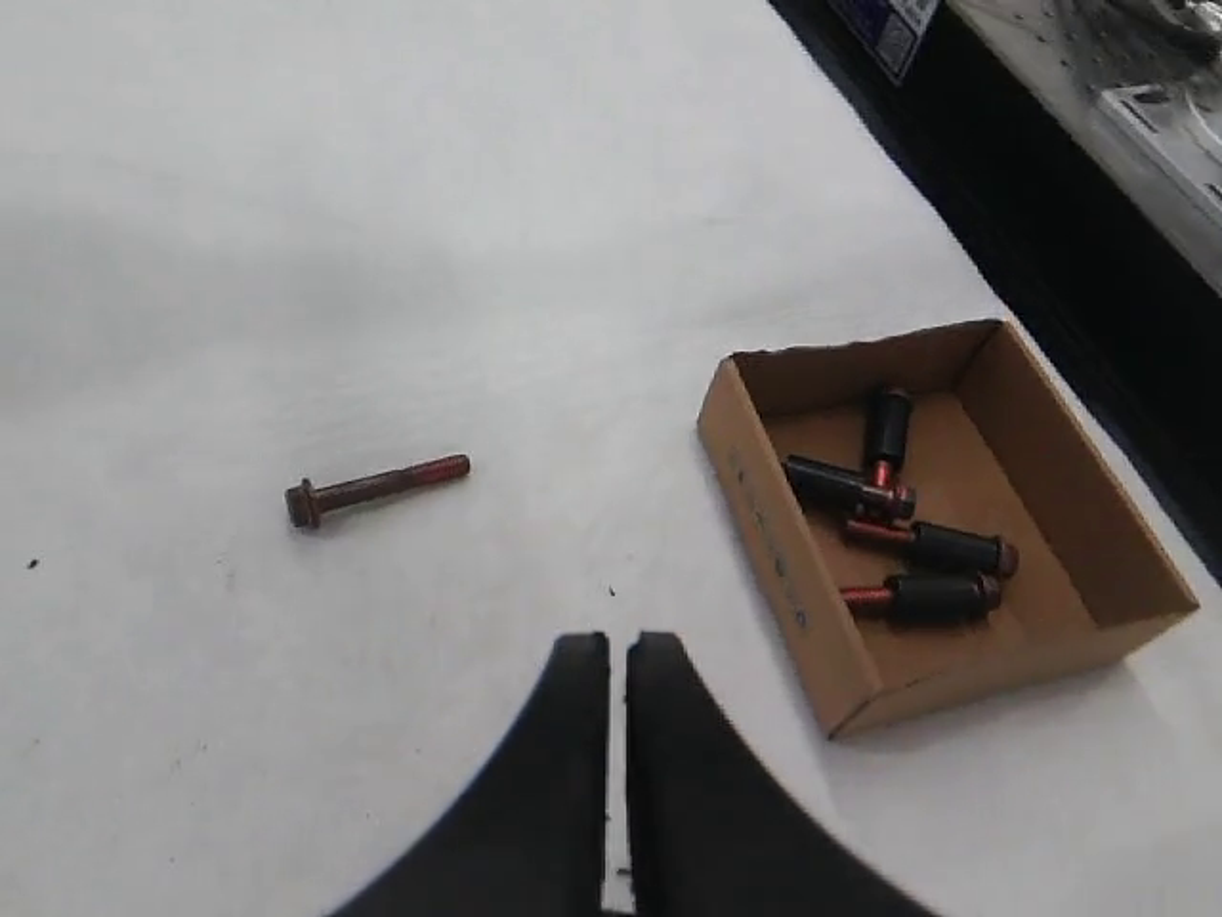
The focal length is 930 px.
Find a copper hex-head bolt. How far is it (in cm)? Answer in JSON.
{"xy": [308, 501], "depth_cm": 36.5}
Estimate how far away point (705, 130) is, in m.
0.564
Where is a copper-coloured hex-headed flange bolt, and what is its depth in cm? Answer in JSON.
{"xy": [909, 600], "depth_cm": 38.4}
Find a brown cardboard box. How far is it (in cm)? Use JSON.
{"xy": [1003, 463], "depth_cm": 45.1}
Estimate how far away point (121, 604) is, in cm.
34.5
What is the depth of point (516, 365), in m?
0.439
